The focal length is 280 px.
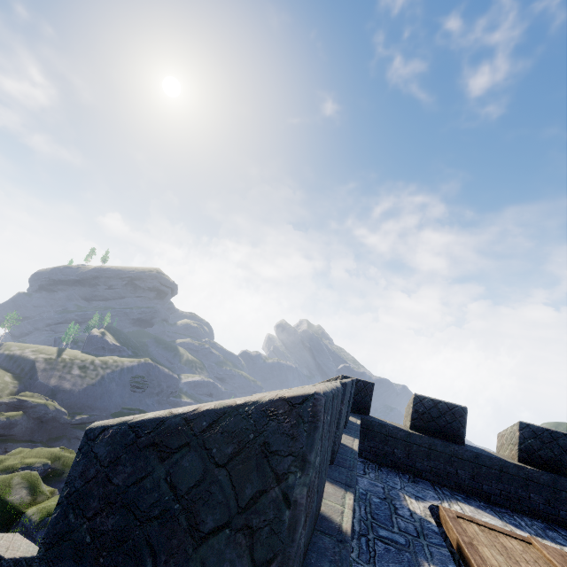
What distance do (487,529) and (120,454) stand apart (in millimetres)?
7048

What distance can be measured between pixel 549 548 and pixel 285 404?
715cm

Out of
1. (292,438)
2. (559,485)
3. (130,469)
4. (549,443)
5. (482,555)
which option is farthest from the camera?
(549,443)

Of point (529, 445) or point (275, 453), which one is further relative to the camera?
point (529, 445)

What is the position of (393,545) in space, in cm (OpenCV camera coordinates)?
(154, 365, 396)

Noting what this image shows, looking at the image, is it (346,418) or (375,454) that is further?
(375,454)

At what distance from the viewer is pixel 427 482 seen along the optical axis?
7.09 metres

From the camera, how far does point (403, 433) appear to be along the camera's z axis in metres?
7.60

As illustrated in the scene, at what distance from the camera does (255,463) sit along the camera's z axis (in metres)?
1.26

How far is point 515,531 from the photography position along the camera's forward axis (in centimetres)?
550

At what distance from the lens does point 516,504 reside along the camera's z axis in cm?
661

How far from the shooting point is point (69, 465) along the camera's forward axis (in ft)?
170

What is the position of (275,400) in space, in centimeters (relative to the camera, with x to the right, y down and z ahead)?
(-4, 55, 133)

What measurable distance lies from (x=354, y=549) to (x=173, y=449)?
3736mm

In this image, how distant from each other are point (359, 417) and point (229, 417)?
7385 mm

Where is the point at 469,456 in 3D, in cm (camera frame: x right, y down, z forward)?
(466, 433, 709)

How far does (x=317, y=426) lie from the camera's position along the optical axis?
1275mm

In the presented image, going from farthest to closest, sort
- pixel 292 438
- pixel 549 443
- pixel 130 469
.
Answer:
1. pixel 549 443
2. pixel 130 469
3. pixel 292 438

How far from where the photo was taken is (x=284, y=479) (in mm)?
1213

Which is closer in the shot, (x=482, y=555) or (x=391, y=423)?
(x=482, y=555)

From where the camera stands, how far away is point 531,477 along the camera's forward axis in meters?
6.68

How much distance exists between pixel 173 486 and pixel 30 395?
109 meters

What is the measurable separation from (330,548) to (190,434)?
4.29ft
